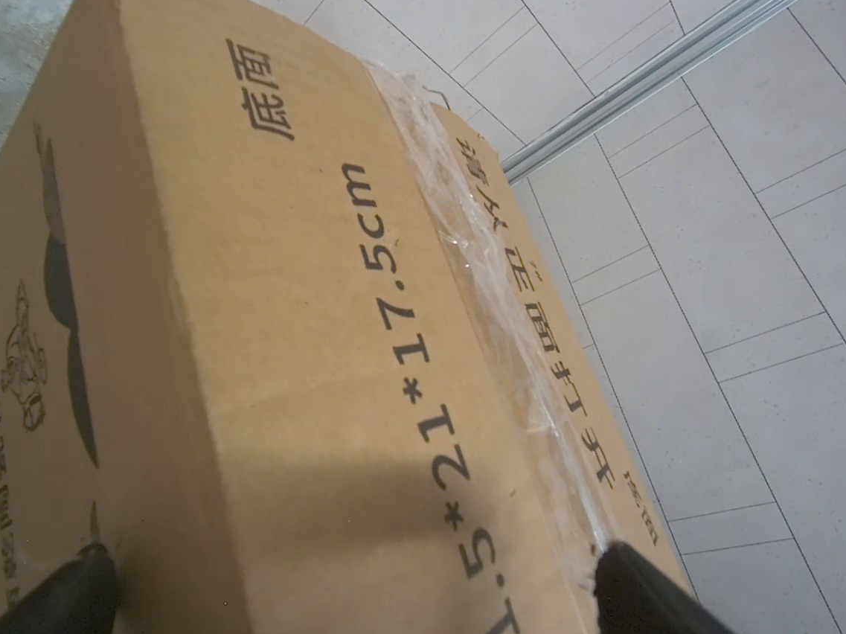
Input: Determine the left-right offset of the box @ column 226, row 395 from the fingertips.
A) right 2.0 cm
B) left 2.0 cm
Output: B) left 2.0 cm
Input: Depth reading at the box @ column 226, row 395?
A) 12.2 cm
B) 5.5 cm
C) 3.6 cm
D) 8.2 cm
Output: D) 8.2 cm
Input: State the up/down offset of the box @ column 226, row 395 from the gripper's pointing line in the tool frame.
A) down 3.6 cm
B) up 3.6 cm
Output: B) up 3.6 cm
